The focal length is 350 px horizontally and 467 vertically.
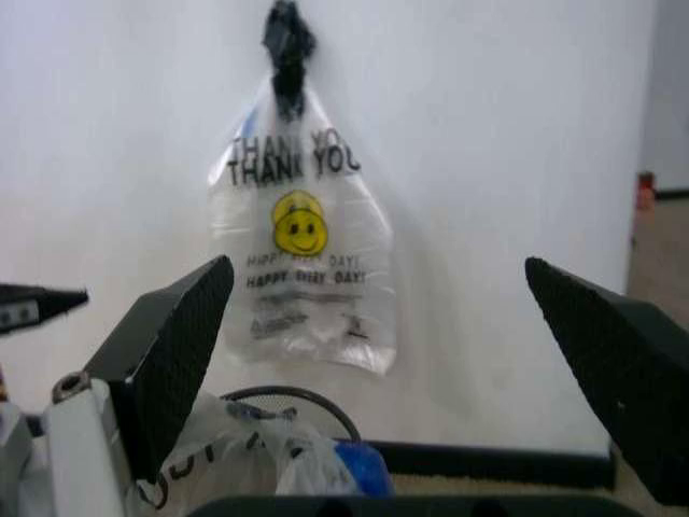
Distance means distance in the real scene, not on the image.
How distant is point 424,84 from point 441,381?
37.5 cm

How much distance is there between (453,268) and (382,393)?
215mm

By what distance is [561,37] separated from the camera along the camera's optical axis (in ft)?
1.589

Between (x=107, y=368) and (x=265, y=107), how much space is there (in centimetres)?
52.5

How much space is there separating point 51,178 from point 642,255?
2.074 metres

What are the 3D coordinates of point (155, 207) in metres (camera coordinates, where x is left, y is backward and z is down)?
(0.349, -0.652, -0.076)

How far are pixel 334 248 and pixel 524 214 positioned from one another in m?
0.299

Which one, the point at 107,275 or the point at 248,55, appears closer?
the point at 248,55

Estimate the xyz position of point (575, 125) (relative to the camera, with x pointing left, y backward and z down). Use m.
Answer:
(-0.340, -0.503, -0.148)

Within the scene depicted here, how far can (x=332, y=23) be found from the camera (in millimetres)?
535

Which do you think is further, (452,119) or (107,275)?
(107,275)

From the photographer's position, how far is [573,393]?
580 millimetres

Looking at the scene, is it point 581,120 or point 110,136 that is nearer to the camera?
point 581,120

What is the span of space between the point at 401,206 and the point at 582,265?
0.948 feet

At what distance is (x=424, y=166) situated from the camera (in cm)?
55.1

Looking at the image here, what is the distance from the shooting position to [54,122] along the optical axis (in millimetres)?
656

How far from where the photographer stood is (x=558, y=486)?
1.980ft

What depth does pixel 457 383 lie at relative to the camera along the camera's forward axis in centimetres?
61.3

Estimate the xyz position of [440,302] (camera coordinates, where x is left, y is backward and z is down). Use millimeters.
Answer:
(-167, -589, 52)

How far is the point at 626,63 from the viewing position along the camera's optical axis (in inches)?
18.79

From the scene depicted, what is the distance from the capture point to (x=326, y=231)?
553 millimetres
